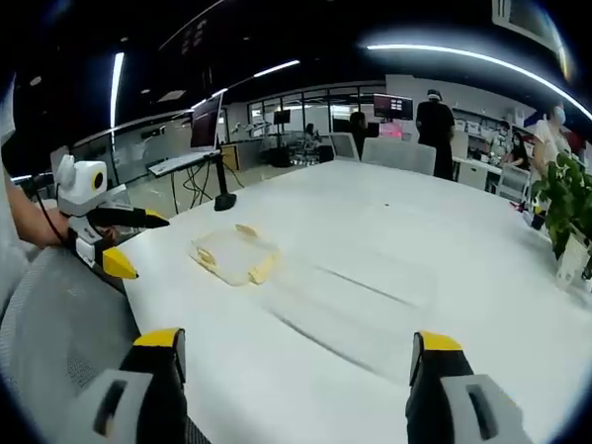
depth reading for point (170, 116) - 4.21 m
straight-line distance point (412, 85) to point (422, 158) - 4.12 m
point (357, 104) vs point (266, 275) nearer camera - Point (266, 275)
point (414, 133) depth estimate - 3.43 m
